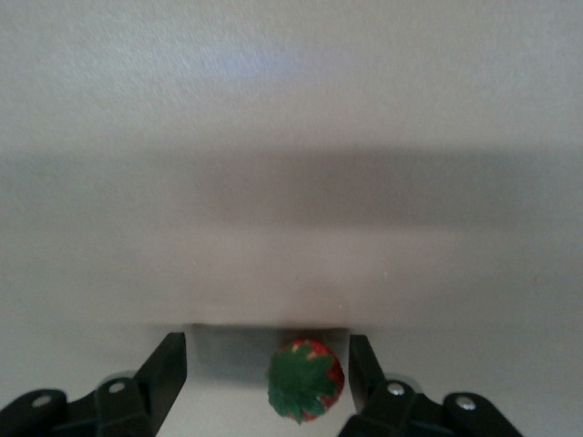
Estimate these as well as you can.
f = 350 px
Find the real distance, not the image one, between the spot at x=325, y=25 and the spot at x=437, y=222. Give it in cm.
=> roughly 8 centimetres
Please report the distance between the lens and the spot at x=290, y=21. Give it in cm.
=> roughly 12 centimetres
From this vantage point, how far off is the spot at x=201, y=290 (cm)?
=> roughly 15 centimetres
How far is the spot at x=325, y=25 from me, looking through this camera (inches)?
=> roughly 5 inches
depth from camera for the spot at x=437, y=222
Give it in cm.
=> roughly 14 centimetres
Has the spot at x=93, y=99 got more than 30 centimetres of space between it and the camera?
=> no
